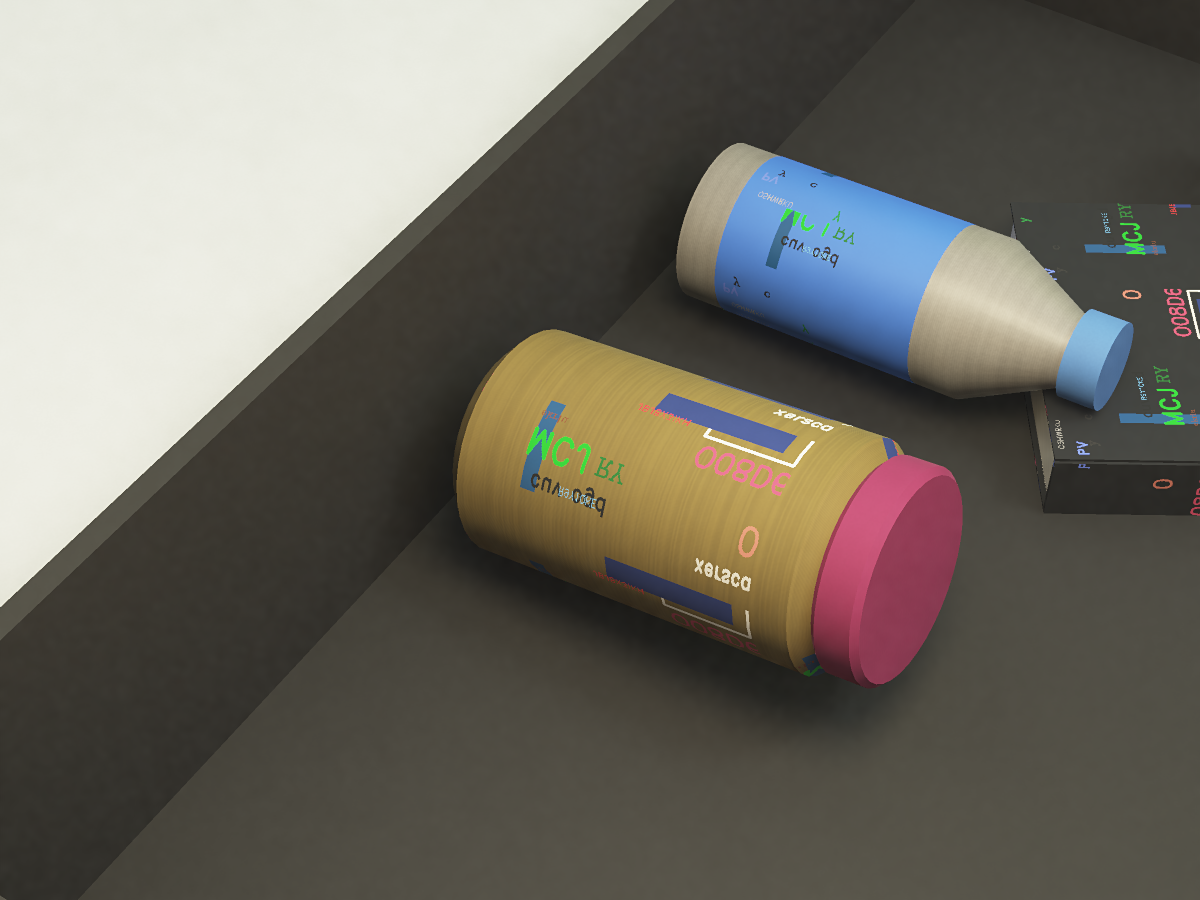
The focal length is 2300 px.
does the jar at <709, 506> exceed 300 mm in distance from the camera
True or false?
true

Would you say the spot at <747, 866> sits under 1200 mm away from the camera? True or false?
true

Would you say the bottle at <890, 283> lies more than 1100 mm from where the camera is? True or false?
false

